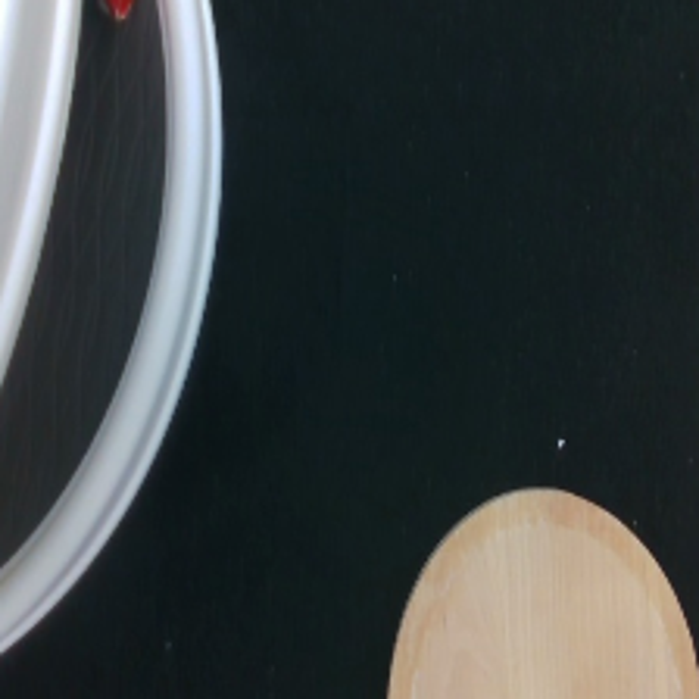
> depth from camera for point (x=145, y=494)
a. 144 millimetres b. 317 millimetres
b.
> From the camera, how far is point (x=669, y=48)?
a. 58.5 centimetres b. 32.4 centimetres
b.
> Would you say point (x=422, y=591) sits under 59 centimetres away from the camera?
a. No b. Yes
b.
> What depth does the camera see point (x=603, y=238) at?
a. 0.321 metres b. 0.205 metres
a.
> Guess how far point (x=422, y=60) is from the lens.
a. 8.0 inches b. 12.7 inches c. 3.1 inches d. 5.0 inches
b.
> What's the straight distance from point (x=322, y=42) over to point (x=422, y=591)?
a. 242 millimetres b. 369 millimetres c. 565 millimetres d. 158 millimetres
d.
